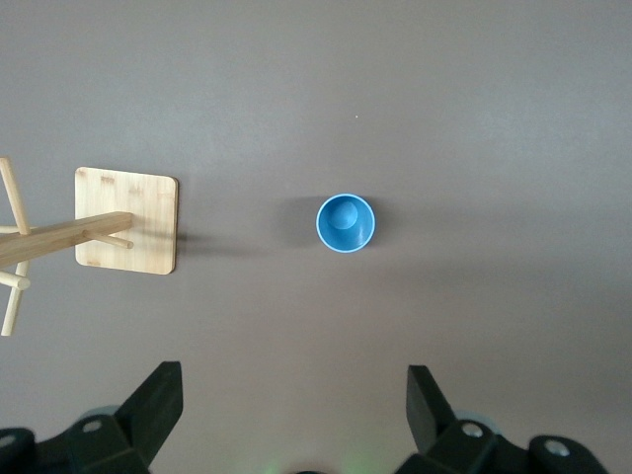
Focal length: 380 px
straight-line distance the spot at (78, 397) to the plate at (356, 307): no plate in view
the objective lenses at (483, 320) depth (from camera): not visible
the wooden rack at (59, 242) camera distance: 43.5 centimeters
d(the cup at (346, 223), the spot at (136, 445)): 51.7 centimeters
